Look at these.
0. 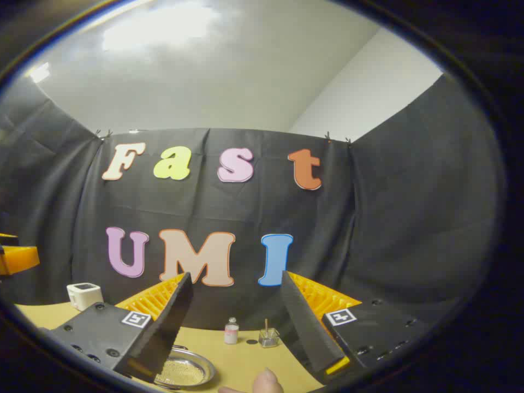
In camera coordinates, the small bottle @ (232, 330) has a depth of 505 mm.
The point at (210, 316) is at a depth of 623 mm.
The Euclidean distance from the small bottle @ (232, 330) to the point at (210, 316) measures 175 mm.
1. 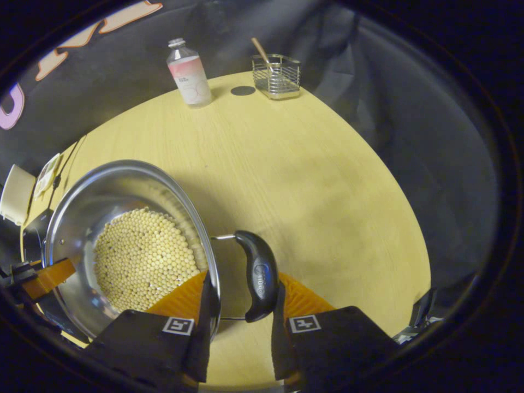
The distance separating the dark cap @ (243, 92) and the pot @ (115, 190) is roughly 332 mm.
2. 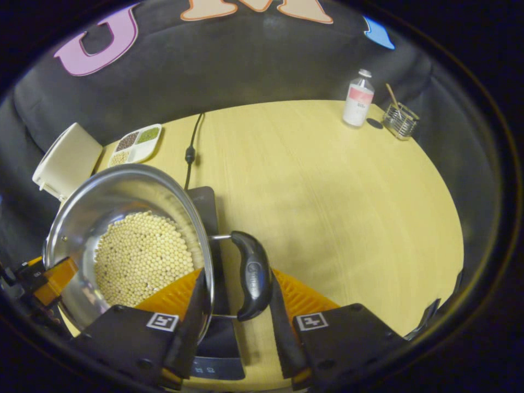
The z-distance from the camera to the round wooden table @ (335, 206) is 254 mm.
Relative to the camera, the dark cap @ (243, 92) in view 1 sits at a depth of 321 mm.
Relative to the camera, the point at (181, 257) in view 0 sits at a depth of 704 mm.
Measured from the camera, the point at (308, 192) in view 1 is 208 mm away.
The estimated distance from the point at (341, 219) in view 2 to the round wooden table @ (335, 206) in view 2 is 24 mm.
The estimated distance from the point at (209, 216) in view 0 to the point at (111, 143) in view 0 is 811 mm.
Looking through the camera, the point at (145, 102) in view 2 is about 311 mm away.
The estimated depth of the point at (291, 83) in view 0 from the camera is 1405 mm.
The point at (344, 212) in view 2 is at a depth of 249 mm.
